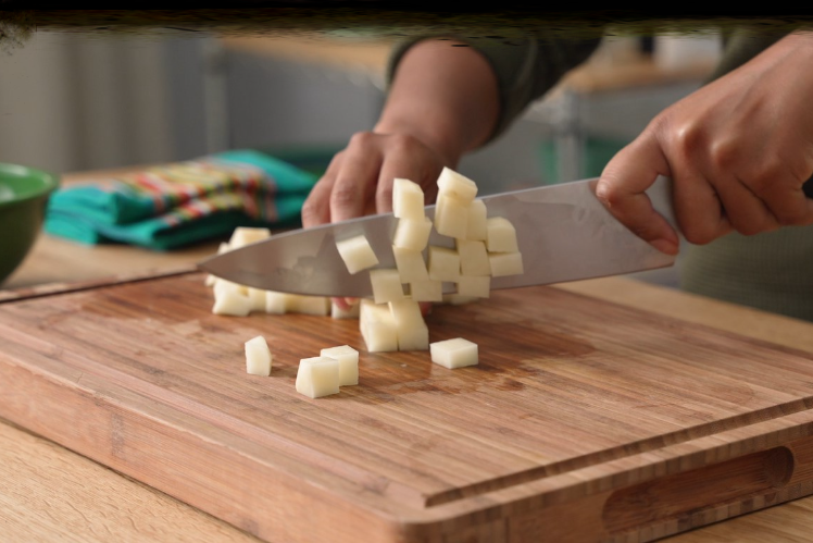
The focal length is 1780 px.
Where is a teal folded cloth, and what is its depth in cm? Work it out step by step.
Position in the image: (182, 202)
Edge pixels: (45, 222), (314, 183)
Apparent span = sqrt((314 - 45)^2 + (222 - 183)^2) = 272 px
Actual span: about 16.1 cm
Distance = focal length * actual span / apparent span = 1780 * 16.1 / 272 = 105.4 cm
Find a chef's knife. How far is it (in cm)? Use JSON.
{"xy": [579, 220], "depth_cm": 79.0}
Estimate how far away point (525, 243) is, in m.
0.794
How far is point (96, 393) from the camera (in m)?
0.712
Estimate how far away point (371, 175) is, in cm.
83.8
